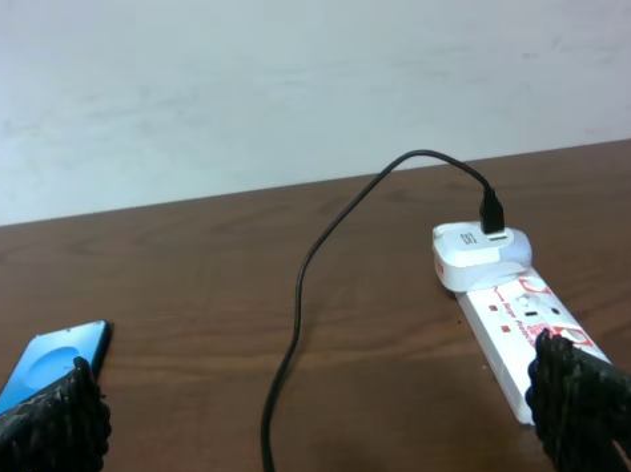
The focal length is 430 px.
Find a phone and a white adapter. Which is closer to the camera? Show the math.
Phone: at (44, 364), depth ≈ 36.1 cm
White adapter: at (482, 259), depth ≈ 32.0 cm
Depths: 32.0 < 36.1
Closer to the camera: white adapter
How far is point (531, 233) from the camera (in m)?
0.43
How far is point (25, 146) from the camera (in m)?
0.61
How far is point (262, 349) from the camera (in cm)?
34.9
